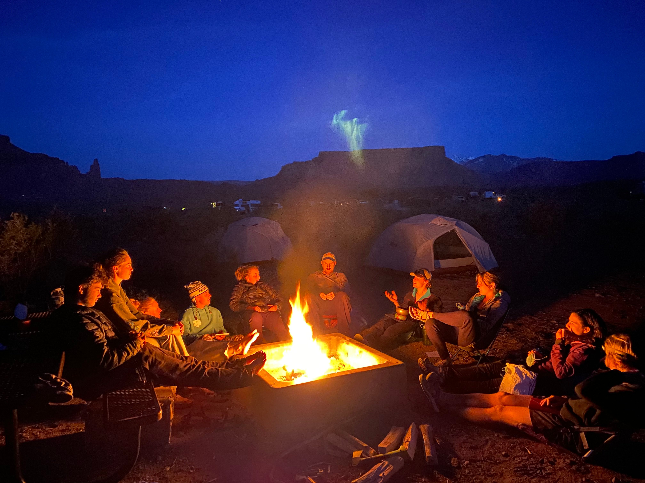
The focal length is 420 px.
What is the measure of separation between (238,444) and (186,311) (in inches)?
74.0

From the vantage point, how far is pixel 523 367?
11.9 feet

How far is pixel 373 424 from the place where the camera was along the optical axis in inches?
145

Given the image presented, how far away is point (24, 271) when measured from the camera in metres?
9.98

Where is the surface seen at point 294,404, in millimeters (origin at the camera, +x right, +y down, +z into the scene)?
(-225, 1332, 3465)

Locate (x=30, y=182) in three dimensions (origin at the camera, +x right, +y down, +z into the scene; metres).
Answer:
(-38.16, -7.74, 55.41)

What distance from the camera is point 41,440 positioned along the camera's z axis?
3.51 meters

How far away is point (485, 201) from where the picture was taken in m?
31.4

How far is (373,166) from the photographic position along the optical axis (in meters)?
76.6

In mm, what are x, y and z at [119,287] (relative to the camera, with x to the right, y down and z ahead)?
(-1780, 401, 3725)

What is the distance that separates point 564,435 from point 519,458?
378mm

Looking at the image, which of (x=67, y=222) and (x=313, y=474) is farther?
(x=67, y=222)

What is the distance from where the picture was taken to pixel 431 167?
259ft

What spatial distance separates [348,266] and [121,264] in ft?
29.4

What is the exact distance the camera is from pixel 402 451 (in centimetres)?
313

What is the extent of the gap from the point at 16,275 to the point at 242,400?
8.35 metres

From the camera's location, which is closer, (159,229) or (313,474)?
(313,474)

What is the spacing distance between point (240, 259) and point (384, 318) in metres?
6.03

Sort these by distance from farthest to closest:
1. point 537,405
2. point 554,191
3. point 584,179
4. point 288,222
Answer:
point 584,179 > point 554,191 > point 288,222 > point 537,405

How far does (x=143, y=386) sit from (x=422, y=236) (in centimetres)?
817

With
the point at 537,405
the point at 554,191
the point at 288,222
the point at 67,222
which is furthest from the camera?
the point at 554,191

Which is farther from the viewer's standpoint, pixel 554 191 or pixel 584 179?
pixel 584 179

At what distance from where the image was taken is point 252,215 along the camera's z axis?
80.2 feet
